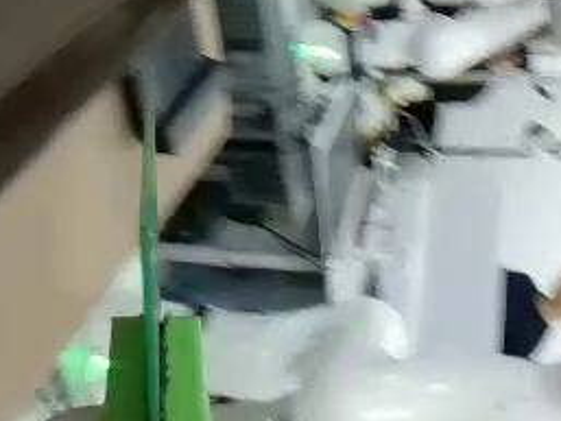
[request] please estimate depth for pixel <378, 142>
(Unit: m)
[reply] 2.76m.
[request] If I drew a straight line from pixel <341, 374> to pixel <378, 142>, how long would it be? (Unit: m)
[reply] 1.93m.
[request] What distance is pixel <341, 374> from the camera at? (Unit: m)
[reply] 0.90m.
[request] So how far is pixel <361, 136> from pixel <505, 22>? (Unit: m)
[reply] 0.69m.
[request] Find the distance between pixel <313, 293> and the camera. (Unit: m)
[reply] 2.35m.
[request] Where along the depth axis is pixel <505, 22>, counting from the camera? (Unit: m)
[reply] 1.92m.
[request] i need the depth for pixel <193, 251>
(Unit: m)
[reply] 2.50m.
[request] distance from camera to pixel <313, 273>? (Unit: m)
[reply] 2.33m.
